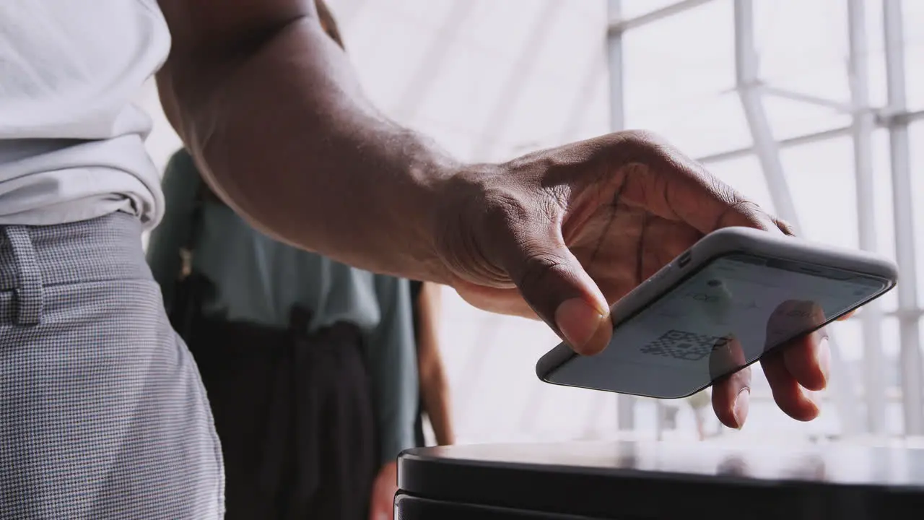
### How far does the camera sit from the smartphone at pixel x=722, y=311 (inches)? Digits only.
19.4

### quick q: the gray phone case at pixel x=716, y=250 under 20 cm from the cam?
no

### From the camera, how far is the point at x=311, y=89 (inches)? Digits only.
26.7

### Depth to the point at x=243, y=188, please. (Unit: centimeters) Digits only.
69.9

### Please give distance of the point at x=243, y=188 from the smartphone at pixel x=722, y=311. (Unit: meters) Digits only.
0.309

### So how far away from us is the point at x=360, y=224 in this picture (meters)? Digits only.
0.632

